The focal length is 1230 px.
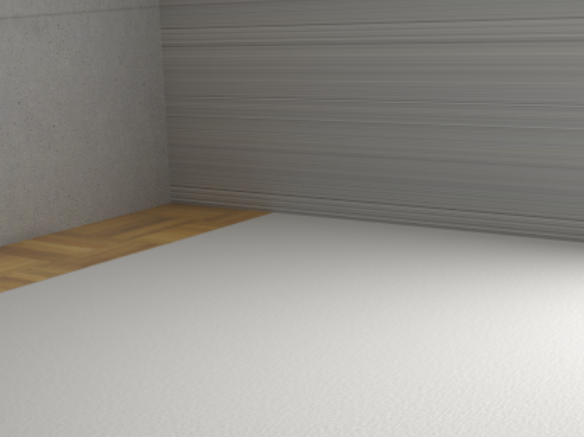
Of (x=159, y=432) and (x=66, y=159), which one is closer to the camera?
(x=159, y=432)

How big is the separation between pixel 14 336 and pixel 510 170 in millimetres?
2358

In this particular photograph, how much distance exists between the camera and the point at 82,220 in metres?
6.32

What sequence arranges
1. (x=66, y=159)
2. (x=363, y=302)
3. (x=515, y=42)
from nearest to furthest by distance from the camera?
(x=363, y=302) → (x=515, y=42) → (x=66, y=159)

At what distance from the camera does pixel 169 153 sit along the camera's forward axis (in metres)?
6.79

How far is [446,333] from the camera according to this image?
4.22 m

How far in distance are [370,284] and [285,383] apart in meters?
1.17

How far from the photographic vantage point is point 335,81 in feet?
19.8

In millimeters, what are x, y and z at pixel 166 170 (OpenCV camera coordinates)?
(-690, -262, 6800)

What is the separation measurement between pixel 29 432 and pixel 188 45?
3452 mm

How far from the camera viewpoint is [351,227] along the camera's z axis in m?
5.97

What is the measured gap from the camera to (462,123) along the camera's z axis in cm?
567

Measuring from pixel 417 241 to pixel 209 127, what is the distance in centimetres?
151

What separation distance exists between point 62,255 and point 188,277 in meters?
0.82

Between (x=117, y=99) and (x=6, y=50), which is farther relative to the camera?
(x=117, y=99)

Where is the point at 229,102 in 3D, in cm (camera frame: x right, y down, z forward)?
(-33, -61, 647)

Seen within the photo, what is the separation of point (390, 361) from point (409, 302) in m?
0.68

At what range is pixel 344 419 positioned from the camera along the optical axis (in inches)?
137

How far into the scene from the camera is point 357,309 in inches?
179

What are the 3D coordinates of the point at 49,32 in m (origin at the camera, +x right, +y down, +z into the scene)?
(-1.21, -0.92, 6.02)

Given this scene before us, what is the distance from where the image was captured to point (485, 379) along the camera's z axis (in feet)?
12.3

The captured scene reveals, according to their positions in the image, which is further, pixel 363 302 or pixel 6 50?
pixel 6 50

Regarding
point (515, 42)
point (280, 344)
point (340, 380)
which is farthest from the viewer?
point (515, 42)
